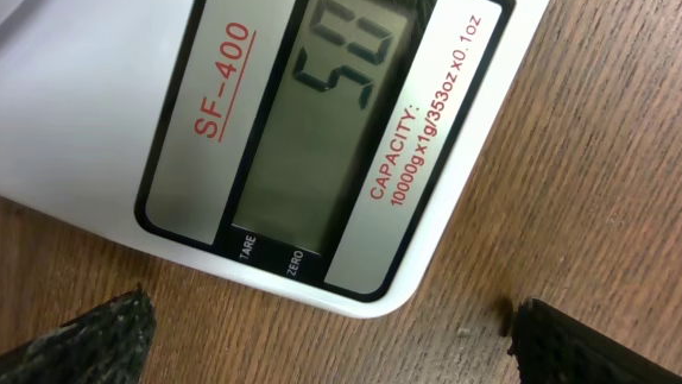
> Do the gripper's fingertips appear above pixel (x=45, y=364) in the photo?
Yes.
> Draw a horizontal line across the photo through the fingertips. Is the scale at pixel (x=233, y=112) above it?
Yes.
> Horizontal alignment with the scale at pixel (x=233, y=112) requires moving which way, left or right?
Going by the photo, left.
